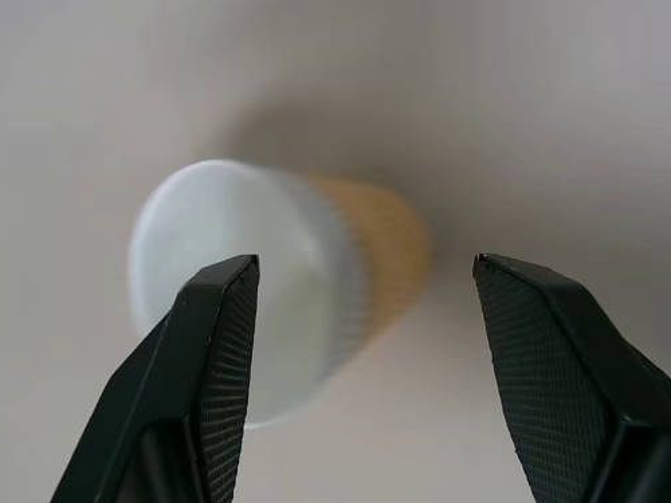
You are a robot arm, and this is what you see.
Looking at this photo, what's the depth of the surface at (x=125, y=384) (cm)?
Approximately 6.5 cm.
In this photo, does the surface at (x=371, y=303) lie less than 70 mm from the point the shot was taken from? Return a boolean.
False
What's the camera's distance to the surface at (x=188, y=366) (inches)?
Its depth is about 2.5 in.
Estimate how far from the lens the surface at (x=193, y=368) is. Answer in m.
Approximately 0.064 m.
